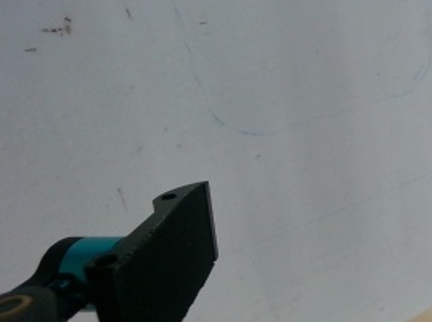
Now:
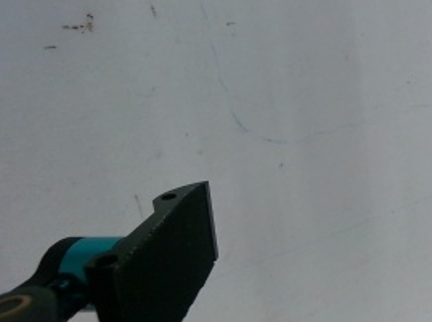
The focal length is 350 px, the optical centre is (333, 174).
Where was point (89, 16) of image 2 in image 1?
[66, 20]
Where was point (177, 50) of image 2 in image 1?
[153, 49]
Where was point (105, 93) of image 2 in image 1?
[85, 92]
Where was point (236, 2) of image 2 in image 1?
[208, 2]
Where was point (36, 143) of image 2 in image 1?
[20, 141]
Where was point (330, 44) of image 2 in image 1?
[300, 39]
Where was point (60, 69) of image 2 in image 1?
[41, 70]
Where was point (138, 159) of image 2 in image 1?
[120, 154]
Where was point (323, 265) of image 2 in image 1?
[303, 251]
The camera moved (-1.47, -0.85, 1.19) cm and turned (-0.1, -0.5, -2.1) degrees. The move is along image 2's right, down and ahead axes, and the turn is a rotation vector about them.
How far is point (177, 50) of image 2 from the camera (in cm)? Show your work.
Match in image 1: (153, 49)
Lens distortion: small
With the camera's turn undone = (153, 49) rotated by (0.1, 0.5, 2.1) degrees = (161, 42)
Disparity in x = 161 - 177 = -16 px
Pixels from centre = 161 - 333 = -172 px
Depth = (focal length * move right - pixels from centre * move ahead) / disparity = (350 * (-1.47) - (-172) * 1.19) / (-16) = (-514.5 - (-204.68)) / (-16) = -309.82 / (-16) = 19.4 cm
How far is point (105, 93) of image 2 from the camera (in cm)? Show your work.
Match in image 1: (85, 92)
Lens distortion: small
With the camera's turn undone = (85, 92) rotated by (0.1, 0.5, 2.1) degrees = (93, 83)
Disparity in x = 93 - 105 = -12 px
Pixels from centre = 93 - 333 = -240 px
Depth = (focal length * move right - pixels from centre * move ahead) / disparity = (350 * (-1.47) - (-240) * 1.19) / (-12) = (-514.5 - (-285.6)) / (-12) = -228.9 / (-12) = 19.1 cm
